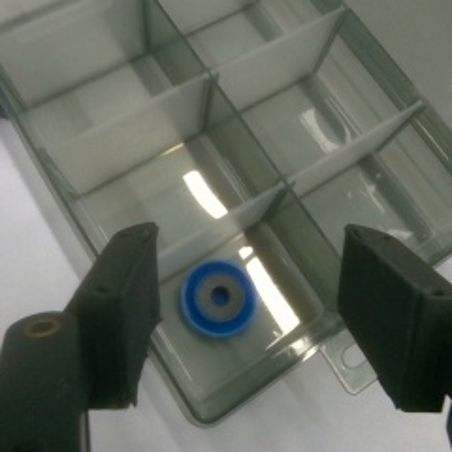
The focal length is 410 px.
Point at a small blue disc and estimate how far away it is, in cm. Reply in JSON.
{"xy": [217, 298], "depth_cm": 16.0}
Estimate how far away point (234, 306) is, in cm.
15.8
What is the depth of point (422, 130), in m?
0.16
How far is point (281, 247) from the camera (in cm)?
16.9
